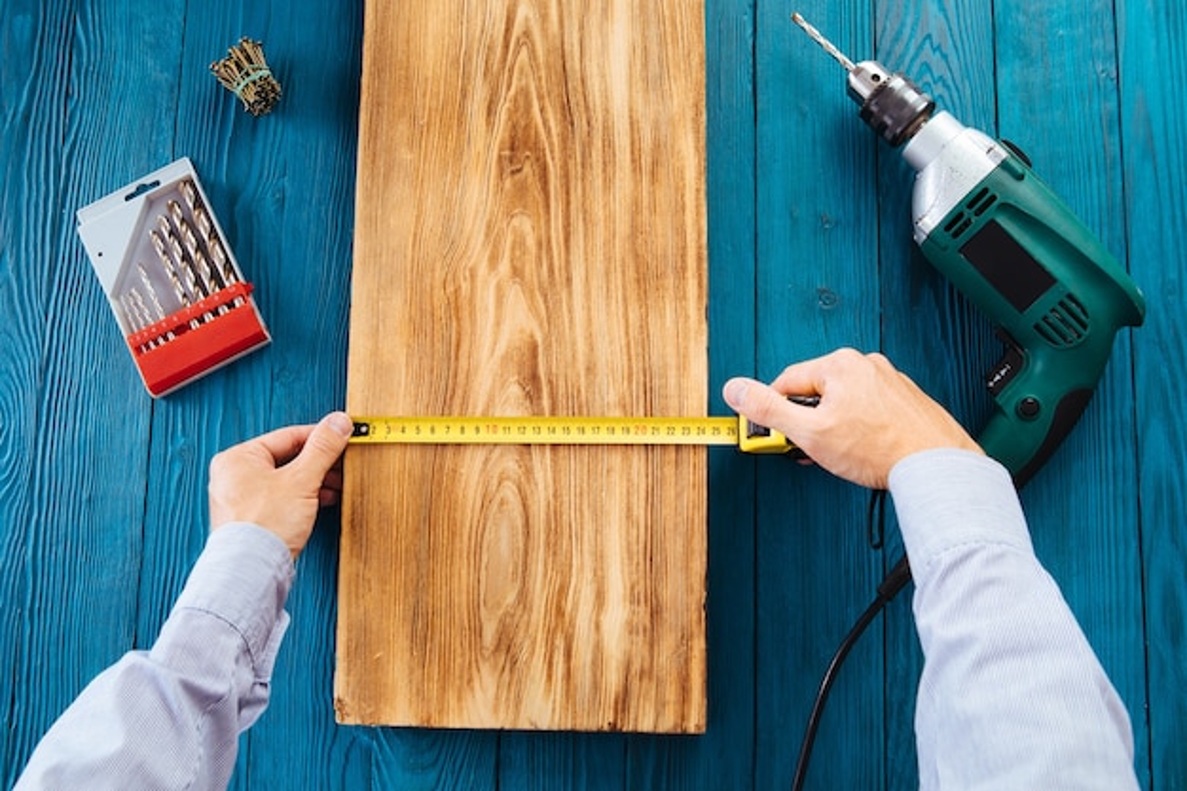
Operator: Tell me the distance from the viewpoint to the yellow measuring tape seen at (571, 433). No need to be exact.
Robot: 77 cm
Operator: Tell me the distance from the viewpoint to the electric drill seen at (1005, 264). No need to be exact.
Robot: 79 cm
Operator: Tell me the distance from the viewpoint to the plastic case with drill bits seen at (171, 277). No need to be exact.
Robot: 85 cm
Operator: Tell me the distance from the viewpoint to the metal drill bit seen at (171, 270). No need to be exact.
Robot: 85 cm
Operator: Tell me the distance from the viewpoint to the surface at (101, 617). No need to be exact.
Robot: 86 cm
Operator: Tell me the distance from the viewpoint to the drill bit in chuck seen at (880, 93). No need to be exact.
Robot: 81 cm
